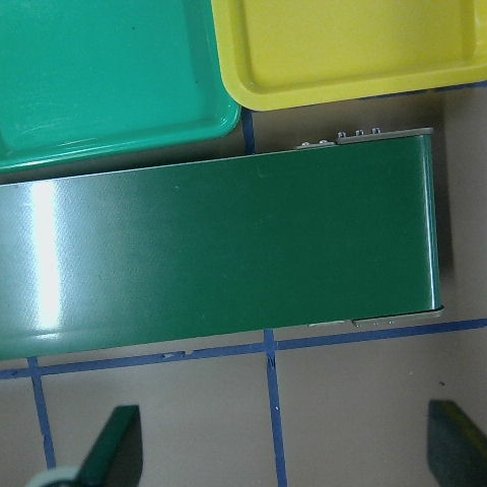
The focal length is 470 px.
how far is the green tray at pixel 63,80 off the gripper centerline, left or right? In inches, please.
Left: 7.2 in.
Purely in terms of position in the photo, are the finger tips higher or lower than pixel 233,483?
Higher.
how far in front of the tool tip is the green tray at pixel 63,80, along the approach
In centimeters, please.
30.1 cm.
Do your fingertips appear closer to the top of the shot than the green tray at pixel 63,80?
No.
